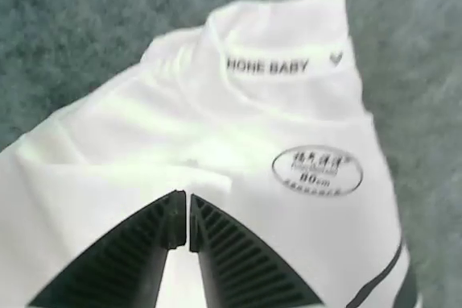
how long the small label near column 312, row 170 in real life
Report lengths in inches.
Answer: It comes to about 1.4 in.
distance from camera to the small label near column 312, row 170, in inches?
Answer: I'd say 5.7 in.
